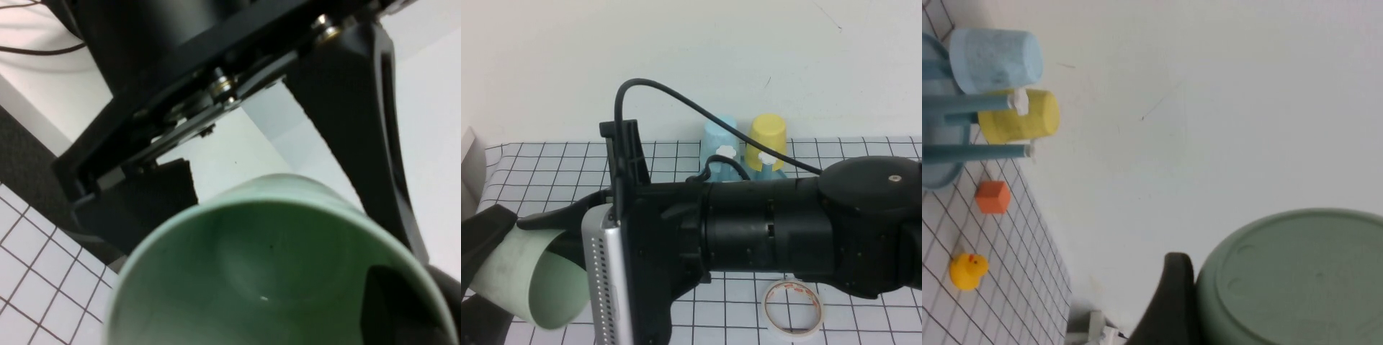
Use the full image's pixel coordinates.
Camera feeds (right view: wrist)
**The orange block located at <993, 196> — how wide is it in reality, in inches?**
2 in

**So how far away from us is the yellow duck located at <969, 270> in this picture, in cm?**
57 cm

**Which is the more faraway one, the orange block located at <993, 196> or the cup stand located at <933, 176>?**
the orange block

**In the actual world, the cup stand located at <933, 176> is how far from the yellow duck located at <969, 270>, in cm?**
13 cm

